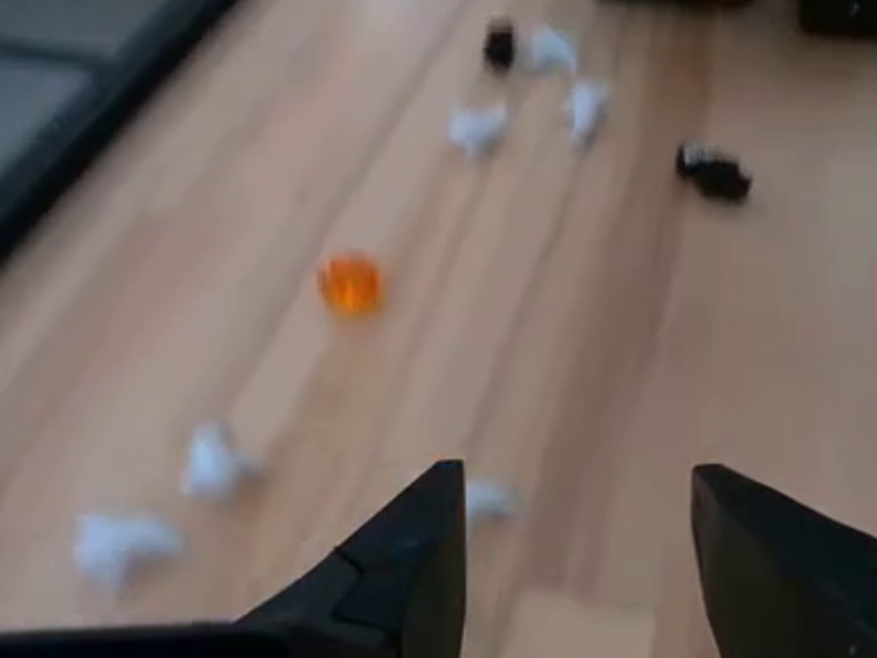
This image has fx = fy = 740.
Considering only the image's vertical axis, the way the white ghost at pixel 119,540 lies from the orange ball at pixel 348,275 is down.
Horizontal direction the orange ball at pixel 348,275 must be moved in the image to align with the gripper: right.
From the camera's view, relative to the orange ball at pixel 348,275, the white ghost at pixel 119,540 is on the left.
